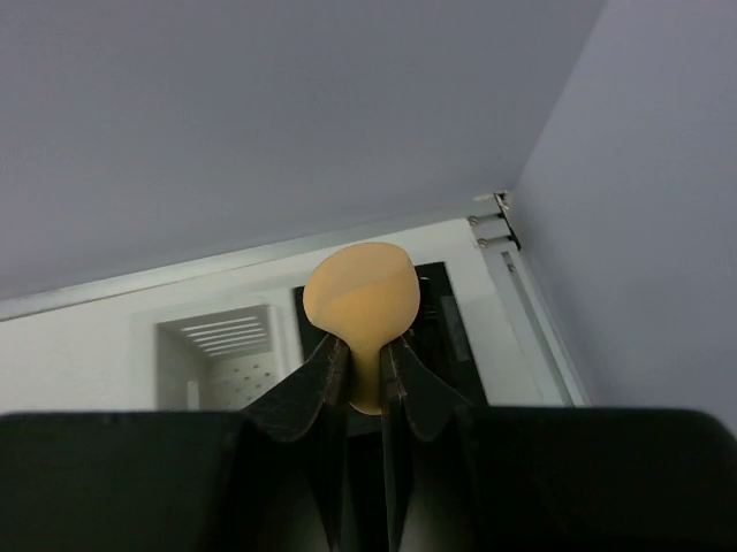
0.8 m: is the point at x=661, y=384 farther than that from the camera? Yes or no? no
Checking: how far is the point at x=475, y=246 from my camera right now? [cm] 46.9 cm
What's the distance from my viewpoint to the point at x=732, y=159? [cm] 25.9 cm
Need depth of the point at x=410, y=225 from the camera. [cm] 49.4 cm
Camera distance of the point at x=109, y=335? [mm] 424 mm
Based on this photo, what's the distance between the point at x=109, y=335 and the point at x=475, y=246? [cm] 36.7 cm
